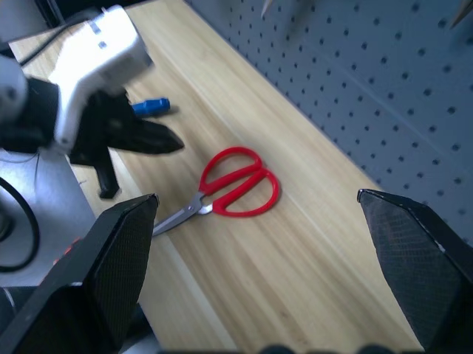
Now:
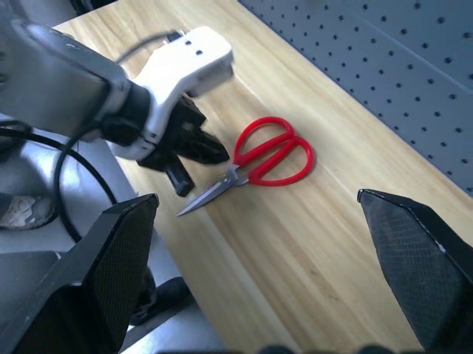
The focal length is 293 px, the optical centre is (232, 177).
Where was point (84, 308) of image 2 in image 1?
on the gripper
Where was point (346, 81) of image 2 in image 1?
[318, 118]
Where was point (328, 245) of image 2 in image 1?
[298, 285]
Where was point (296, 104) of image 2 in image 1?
[269, 137]
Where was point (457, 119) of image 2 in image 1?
[419, 164]
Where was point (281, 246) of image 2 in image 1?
[251, 285]
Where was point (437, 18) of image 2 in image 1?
[403, 72]
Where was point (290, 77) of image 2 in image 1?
[264, 110]
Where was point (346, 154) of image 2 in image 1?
[317, 191]
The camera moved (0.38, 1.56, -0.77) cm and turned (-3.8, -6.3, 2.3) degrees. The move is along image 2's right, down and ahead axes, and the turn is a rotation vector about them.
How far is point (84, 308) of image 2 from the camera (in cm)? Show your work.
In image 1: it moves with the camera, so can't triangulate
Depth by eye ≈ 6.1 cm
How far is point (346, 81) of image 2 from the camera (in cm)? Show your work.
In image 1: (318, 118)
Lens distortion: small
Corrected for the turn = (318, 118) rotated by (3.8, 6.3, -2.3) degrees = (353, 90)
Shift in y = 90 − 81 = 9 px, too small to triangulate
Depth by eye ≈ 36.9 cm
